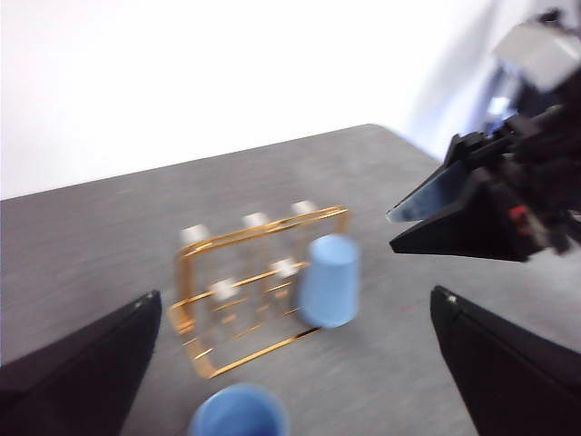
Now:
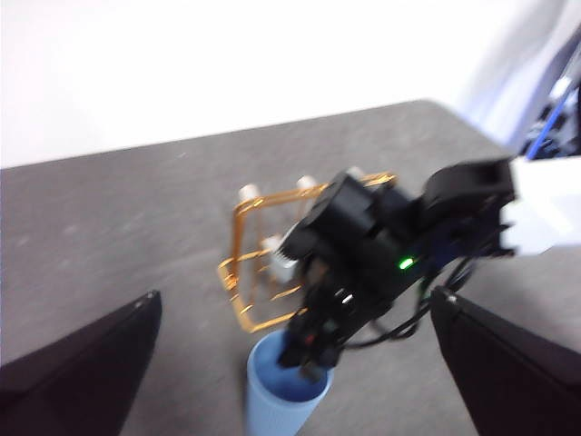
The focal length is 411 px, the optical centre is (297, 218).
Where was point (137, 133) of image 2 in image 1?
[78, 171]
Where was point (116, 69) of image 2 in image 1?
[53, 107]
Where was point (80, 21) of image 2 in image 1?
[11, 60]
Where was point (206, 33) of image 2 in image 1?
[148, 67]
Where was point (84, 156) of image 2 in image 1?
[21, 199]
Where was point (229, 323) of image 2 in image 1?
[184, 371]
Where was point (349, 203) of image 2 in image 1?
moved
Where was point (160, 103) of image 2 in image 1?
[102, 139]
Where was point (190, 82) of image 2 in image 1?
[133, 116]
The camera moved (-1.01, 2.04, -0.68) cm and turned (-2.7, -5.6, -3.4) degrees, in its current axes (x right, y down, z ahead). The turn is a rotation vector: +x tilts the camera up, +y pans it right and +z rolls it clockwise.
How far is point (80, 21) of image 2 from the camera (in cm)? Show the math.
Match in image 1: (11, 60)
Lens distortion: small
With the camera's turn undone = (11, 60) rotated by (2.7, 5.6, 3.4) degrees = (72, 32)
Parallax in y = 32 - 21 = 11 px
Pixels from centre = 32 - 218 = -186 px
Depth = (focal length × move down - pixels from centre × move ahead) / parallax = (411 × 2.04 - (-186) × (-0.68)) / 11 = (838.44 - 126.48) / 11 = 711.96 / 11 = 64.7 cm
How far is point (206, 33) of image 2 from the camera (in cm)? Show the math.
Match in image 1: (148, 67)
Lens distortion: small
With the camera's turn undone = (148, 67) rotated by (2.7, 5.6, 3.4) degrees = (199, 42)
Parallax in y = 42 - 33 = 9 px, too small to triangulate
Depth ≈ 75.1 cm
